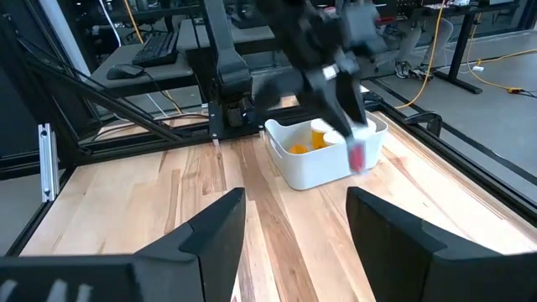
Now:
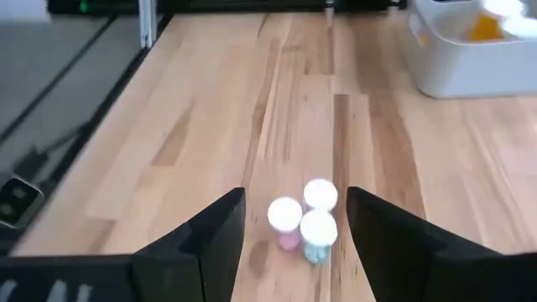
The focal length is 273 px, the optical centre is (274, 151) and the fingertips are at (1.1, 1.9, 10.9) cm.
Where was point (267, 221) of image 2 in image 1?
out of view
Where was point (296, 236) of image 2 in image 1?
out of view
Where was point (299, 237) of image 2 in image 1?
out of view
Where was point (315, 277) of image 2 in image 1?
out of view
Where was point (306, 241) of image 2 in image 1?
out of view
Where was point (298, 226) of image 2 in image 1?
out of view
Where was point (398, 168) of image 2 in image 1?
[286, 250]
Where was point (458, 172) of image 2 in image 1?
[328, 242]
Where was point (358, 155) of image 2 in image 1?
[255, 249]
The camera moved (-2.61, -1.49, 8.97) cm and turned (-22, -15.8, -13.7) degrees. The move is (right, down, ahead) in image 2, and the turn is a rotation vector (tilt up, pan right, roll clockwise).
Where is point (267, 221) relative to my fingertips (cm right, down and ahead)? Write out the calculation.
In image 1: out of view, so can't triangulate
Depth ≈ 26.7 cm
Right of the camera = (x − centre x) × depth / focal length = (267 − 274) × 26.7 / 273 = -0.7 cm
Down from the camera = (y − centre y) × depth / focal length = (221 − 151) × 26.7 / 273 = 6.8 cm
Offset = (right, down, depth) − fingertips = (-0.7, 6.8, 26.7) − (1.1, 1.9, 10.9) = (-1.8, 4.9, 15.8) cm
Between the fingers? no
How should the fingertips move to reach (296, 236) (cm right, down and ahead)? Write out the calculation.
In image 1: out of view, so can't triangulate
Depth ≈ 23.7 cm
Right of the camera = (x − centre x) × depth / focal length = (296 − 274) × 23.7 / 273 = 1.9 cm
Down from the camera = (y − centre y) × depth / focal length = (236 − 151) × 23.7 / 273 = 7.4 cm
Offset = (right, down, depth) − fingertips = (1.9, 7.4, 23.7) − (1.1, 1.9, 10.9) = (0.8, 5.5, 12.8) cm
Between the fingers? no
